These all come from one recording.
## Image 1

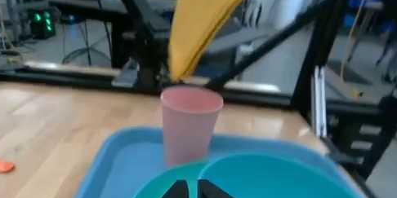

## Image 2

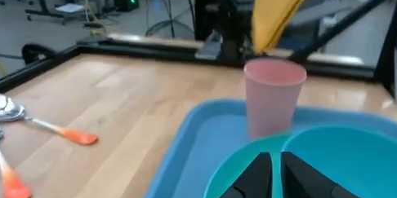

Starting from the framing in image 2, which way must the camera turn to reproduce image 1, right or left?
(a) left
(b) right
b
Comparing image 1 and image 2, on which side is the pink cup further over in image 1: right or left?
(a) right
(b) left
b
